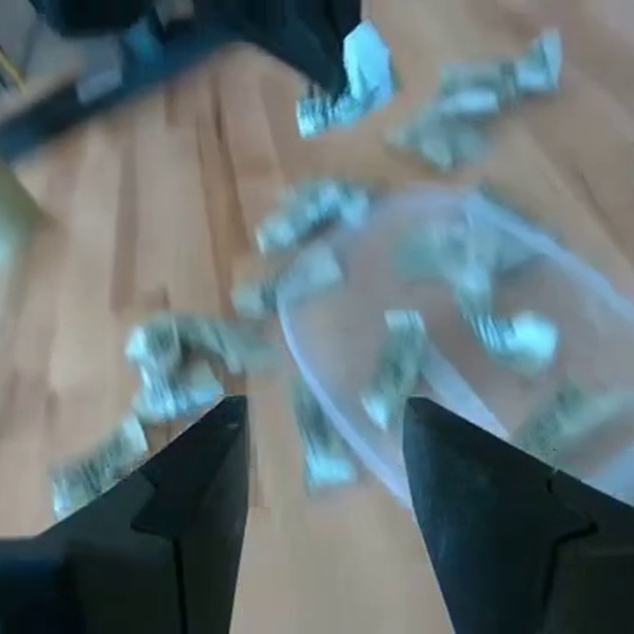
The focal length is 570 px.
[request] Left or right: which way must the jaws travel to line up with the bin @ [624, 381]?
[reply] Should be right.
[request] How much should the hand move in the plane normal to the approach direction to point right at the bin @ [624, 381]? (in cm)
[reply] Move the gripper 11.6 cm right and 3.5 cm down.
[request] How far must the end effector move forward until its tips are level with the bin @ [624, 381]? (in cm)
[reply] About 9.1 cm along the axis.
